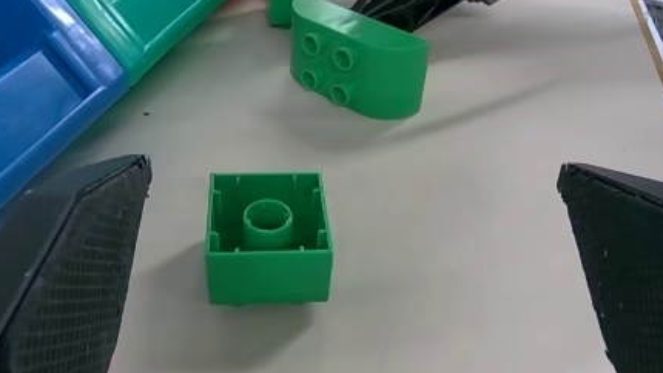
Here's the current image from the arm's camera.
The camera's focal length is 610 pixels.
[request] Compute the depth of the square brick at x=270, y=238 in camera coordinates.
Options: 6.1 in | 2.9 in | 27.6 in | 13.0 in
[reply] 6.1 in
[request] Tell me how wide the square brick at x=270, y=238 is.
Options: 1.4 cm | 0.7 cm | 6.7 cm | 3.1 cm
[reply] 3.1 cm
